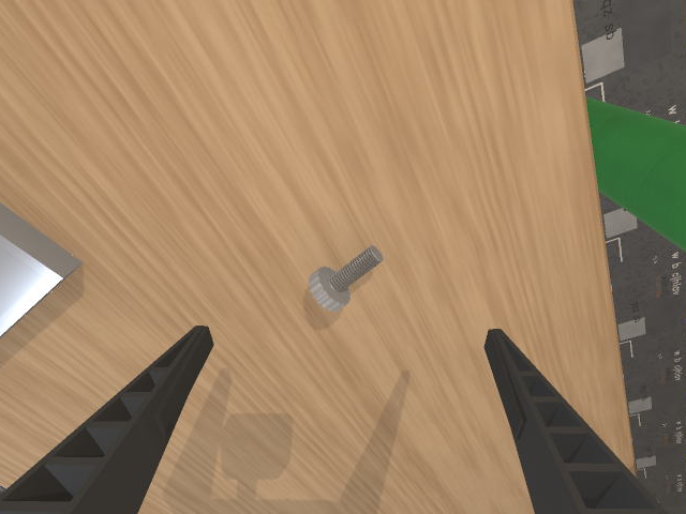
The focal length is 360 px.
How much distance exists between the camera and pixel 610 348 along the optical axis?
21.3cm

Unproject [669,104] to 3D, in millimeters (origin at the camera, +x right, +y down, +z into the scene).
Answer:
(665, -311, 676)

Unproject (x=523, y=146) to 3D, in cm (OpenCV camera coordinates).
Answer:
(8.2, -5.0, 15.5)

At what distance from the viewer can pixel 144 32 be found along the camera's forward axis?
14.8cm

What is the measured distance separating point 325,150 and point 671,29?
0.848m

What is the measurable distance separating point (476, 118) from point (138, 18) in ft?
0.457

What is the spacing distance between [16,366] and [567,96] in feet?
1.186

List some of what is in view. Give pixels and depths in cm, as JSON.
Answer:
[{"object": "bolt", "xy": [336, 284], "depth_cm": 18.4}]

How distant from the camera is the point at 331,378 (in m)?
0.246

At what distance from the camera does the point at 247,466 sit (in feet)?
1.021

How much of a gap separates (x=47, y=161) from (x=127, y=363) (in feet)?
0.446

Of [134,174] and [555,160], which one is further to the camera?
[134,174]

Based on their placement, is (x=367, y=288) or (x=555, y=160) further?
(x=367, y=288)

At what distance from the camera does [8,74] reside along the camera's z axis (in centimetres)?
16.2

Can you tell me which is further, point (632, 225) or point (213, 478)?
point (632, 225)

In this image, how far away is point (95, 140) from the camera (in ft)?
0.568

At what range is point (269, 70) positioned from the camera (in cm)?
15.0

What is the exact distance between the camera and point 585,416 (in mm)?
249
